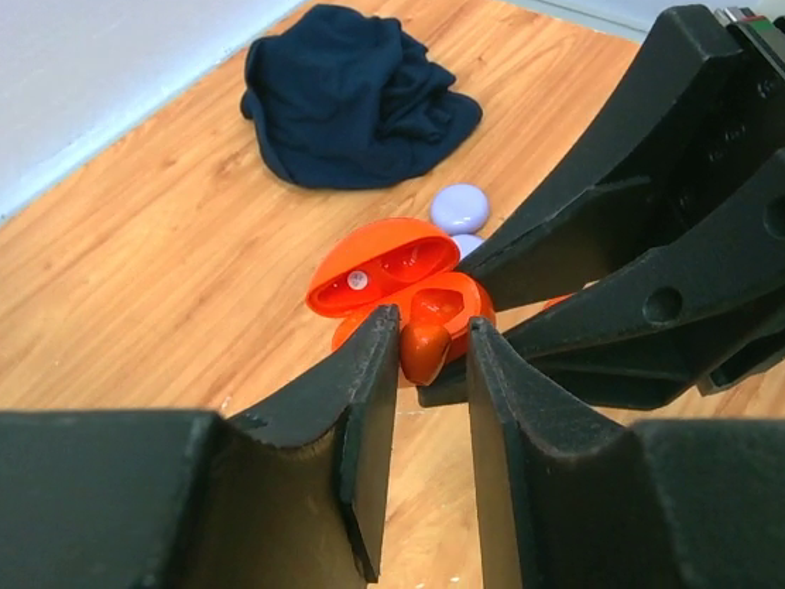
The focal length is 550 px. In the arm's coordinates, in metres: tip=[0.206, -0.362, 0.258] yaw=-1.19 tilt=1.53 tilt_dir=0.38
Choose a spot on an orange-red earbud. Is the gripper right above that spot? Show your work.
Orange-red earbud: at (425, 352)
Where the gripper would land: (489, 521)
Offset right in the picture ≈ -0.002 m
Offset up in the picture ≈ -0.007 m (measured parallel to the ground, though from here the point appears above the landing spot)
Picture right, in the arm's axes = (cos(yaw), sin(yaw)) = (cos(-1.19), sin(-1.19)) = (0.372, -0.928)
Picture up, in the arm's axes = (-sin(yaw), cos(yaw)) = (0.928, 0.372)
Move = offset right × picture right + offset up × picture up = -0.002 × (0.372, -0.928) + (-0.007) × (0.928, 0.372) = (-0.007, -0.001) m
Target = tip + move = (0.206, -0.362) + (-0.007, -0.001) = (0.199, -0.363) m
Length of the move = √((-0.007)² + (-0.001)²) = 0.007 m
Lined up (within 0.02 m)? 0.007 < 0.02, so yes
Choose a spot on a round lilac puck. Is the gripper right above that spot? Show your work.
Round lilac puck: at (462, 208)
Where the gripper would land: (489, 521)
Offset right in the picture ≈ -0.011 m
Offset up in the picture ≈ 0.233 m
Picture right, in the arm's axes = (cos(yaw), sin(yaw)) = (cos(-1.19), sin(-1.19)) = (0.372, -0.928)
Picture up, in the arm's axes = (-sin(yaw), cos(yaw)) = (0.928, 0.372)
Move = offset right × picture right + offset up × picture up = -0.011 × (0.372, -0.928) + 0.233 × (0.928, 0.372) = (0.212, 0.097) m
Target = tip + move = (0.206, -0.362) + (0.212, 0.097) = (0.418, -0.265) m
Length of the move = √(0.212² + 0.097²) = 0.233 m
Lined up (within 0.02 m)? 0.233 ≥ 0.02, so no
